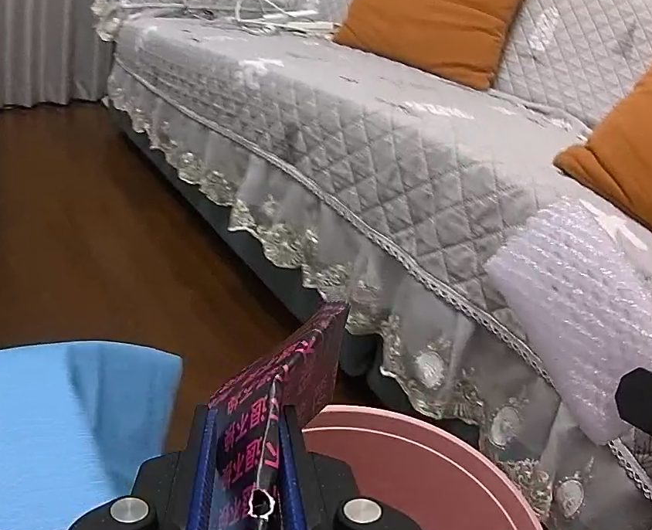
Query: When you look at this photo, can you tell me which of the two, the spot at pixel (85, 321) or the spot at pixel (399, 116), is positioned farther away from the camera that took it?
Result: The spot at pixel (85, 321).
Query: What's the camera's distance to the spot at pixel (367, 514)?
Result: 73 millimetres.
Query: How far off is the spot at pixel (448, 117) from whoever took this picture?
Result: 573 millimetres.
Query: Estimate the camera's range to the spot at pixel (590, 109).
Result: 892 millimetres.
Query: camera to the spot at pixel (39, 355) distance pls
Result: 246 millimetres.
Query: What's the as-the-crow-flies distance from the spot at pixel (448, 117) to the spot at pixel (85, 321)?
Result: 638 millimetres.
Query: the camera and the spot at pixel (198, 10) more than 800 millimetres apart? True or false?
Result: True.
